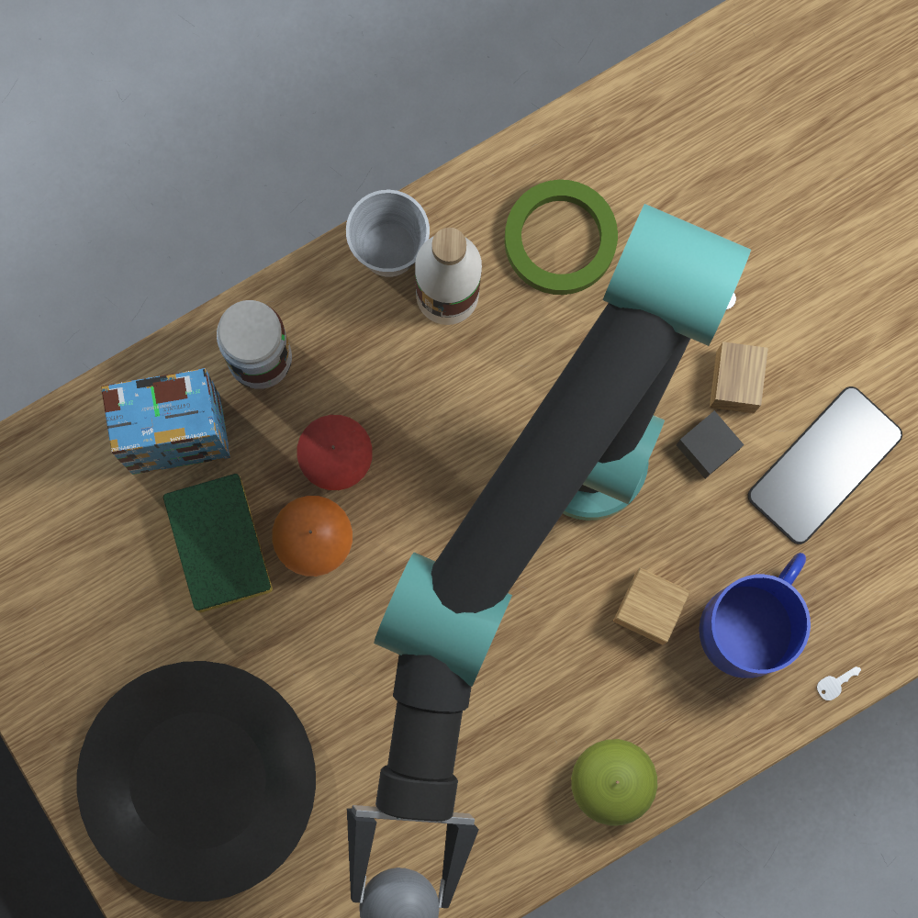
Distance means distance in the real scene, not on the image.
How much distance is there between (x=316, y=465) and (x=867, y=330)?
1.781ft

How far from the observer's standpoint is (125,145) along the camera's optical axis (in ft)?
11.346

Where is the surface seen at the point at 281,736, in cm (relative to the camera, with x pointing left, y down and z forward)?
(16.5, 25.7, 243.5)

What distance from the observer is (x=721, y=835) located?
3.356 meters

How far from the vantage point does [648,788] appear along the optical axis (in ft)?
7.821

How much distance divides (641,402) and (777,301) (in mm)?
386

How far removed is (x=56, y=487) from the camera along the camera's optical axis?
2.473m

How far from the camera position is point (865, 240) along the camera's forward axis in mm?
2511

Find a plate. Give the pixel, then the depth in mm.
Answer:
(195,781), 2437 mm

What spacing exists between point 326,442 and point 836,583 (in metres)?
0.498

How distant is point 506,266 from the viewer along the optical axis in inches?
98.60

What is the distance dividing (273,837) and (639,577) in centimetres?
41.4

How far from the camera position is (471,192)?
2513 millimetres

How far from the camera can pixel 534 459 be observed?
206.2 cm

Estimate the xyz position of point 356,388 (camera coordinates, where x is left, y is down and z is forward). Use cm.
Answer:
(9.7, -6.7, 248.8)

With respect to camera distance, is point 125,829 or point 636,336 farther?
point 125,829

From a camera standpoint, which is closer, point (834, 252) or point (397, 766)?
point (397, 766)

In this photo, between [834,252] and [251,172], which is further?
[251,172]
